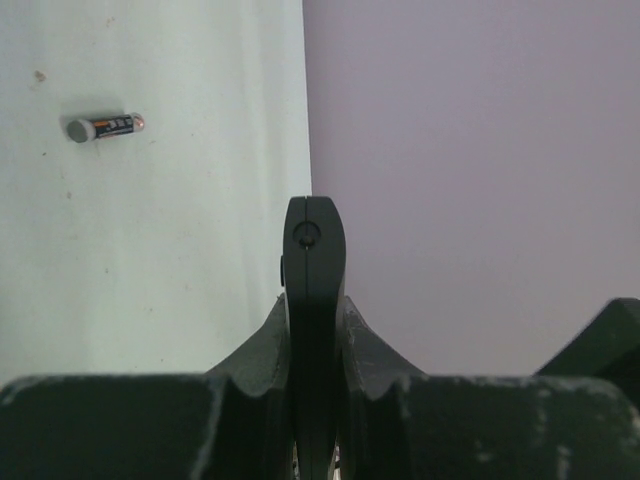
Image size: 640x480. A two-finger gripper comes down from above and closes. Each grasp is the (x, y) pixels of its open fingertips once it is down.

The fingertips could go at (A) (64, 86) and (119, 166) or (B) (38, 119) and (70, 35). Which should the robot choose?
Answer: A

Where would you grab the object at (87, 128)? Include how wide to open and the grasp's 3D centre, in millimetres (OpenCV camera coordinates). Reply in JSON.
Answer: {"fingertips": [[95, 92], [113, 160]], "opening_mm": 31, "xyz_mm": [-104, -55, 184]}

